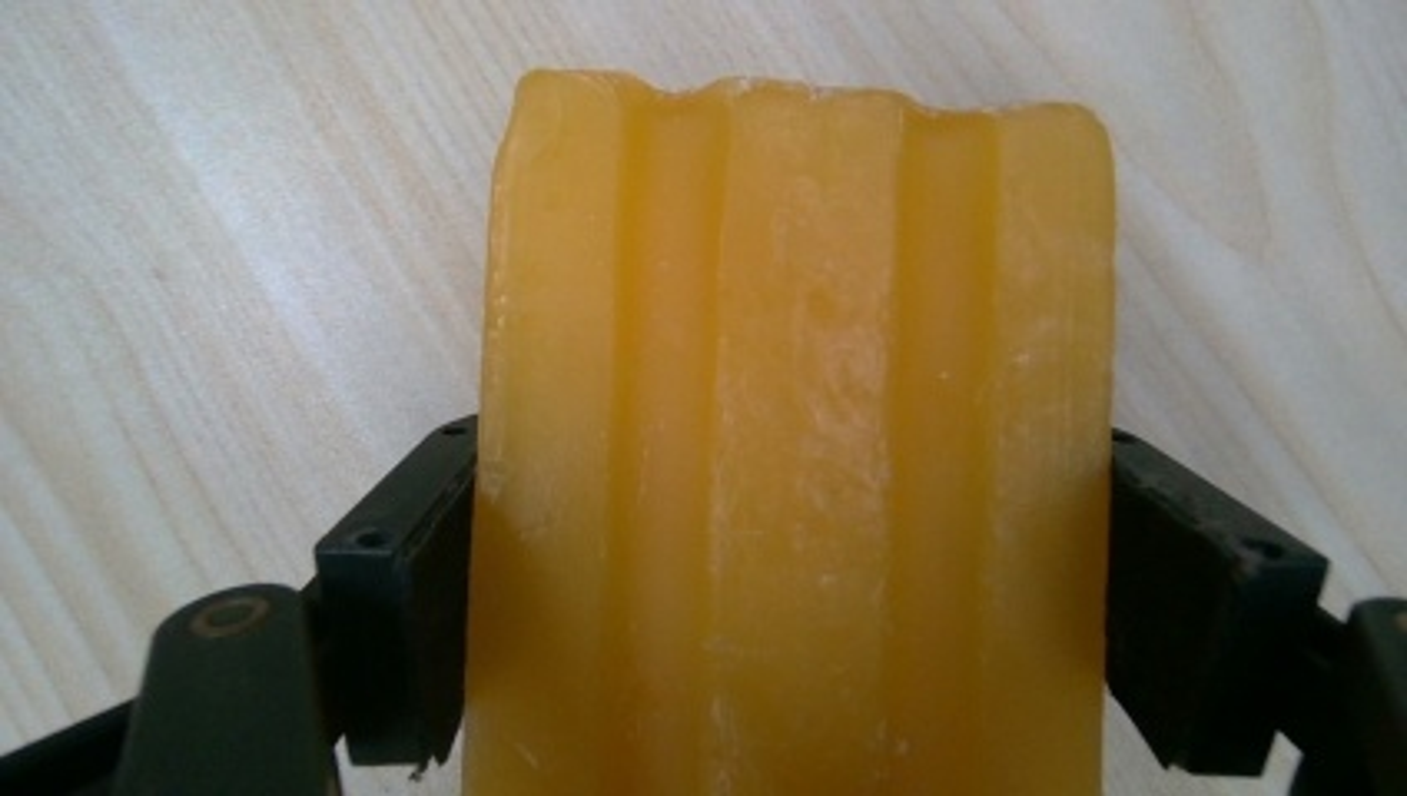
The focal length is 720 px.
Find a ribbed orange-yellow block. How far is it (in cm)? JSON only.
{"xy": [788, 598], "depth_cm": 7.3}
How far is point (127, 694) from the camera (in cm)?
10.6
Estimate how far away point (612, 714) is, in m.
0.07
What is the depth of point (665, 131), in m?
0.08
